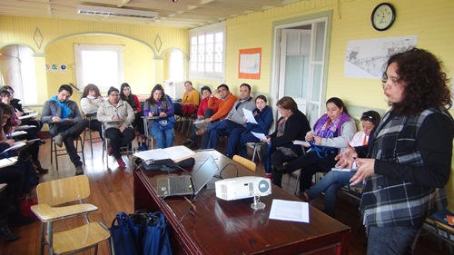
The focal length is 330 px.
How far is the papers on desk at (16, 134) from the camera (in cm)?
392.2
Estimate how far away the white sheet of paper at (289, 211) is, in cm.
191.5
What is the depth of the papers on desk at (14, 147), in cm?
348.2
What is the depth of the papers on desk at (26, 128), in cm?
445.3
